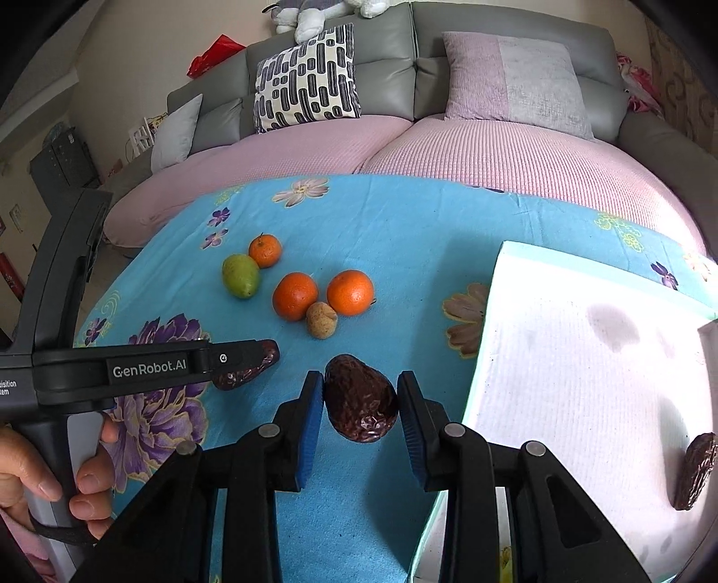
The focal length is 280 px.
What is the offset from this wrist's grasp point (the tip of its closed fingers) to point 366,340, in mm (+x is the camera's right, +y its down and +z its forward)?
(5, -14, 66)

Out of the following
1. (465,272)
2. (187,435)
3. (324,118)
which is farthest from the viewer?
(324,118)

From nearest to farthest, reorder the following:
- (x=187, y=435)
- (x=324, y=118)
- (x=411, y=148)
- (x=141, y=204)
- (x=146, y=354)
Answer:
(x=146, y=354) < (x=187, y=435) < (x=411, y=148) < (x=324, y=118) < (x=141, y=204)

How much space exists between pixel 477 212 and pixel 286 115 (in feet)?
2.51

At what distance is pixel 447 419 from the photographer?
0.09m

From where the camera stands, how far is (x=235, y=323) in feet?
0.75

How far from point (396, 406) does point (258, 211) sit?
343 mm

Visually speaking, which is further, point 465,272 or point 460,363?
point 465,272

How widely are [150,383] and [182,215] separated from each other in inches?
18.67

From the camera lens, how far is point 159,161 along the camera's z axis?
3.403 ft

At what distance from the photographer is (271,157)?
0.55 m

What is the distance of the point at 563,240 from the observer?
0.22m

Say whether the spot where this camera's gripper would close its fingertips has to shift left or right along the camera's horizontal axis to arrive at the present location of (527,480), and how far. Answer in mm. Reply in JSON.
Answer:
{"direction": "right", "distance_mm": 45}

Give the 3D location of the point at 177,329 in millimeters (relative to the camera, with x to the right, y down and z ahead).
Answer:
(-182, 22, 234)

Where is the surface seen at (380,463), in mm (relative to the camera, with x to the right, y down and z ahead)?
(13, 87, 138)

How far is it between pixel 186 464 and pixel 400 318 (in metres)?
0.17

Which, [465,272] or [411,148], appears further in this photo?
[411,148]

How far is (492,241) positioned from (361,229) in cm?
13.4

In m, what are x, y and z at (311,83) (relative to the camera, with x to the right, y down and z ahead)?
(-0.144, -0.701, 0.634)

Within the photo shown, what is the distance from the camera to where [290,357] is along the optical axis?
196 millimetres

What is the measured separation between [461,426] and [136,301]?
397 mm

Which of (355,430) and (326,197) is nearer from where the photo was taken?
(355,430)

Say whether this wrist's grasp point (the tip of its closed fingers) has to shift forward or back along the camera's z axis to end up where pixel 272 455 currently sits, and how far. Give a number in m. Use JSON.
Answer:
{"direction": "back", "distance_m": 0.059}

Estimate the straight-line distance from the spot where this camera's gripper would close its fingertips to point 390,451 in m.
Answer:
0.05

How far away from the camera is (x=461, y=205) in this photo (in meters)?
0.28

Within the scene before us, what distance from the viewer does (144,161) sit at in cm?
114.6

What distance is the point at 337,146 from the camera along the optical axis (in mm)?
526
